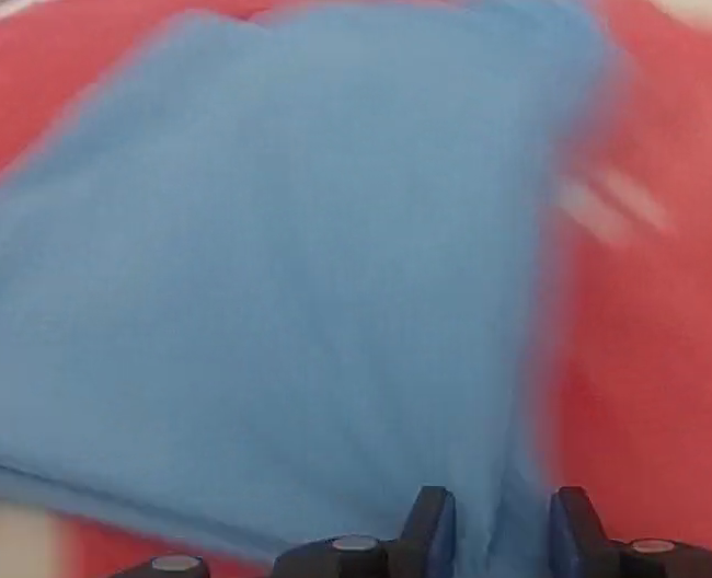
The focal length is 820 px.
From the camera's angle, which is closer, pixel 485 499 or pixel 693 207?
pixel 485 499

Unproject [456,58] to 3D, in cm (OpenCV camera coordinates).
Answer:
(3.8, -9.1, 31.3)

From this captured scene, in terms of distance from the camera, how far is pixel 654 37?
360mm

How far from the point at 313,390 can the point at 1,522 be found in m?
0.095

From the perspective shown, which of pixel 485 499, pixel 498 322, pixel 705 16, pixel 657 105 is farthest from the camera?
pixel 705 16

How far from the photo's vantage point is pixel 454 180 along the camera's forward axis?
255mm

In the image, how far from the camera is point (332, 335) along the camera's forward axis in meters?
0.200

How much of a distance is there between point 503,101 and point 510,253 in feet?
0.276

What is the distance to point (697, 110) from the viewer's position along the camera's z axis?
0.295 m

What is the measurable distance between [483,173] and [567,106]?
0.050m

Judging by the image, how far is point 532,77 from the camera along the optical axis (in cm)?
28.9

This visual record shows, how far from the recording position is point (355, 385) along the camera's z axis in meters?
0.190

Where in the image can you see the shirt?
(287, 259)

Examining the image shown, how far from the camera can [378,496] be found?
0.166m

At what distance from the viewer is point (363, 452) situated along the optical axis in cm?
17.6

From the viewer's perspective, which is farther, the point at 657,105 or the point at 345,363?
the point at 657,105

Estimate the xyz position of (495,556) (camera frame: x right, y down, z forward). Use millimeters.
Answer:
(24, 48, 140)

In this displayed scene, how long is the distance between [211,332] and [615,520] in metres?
0.113
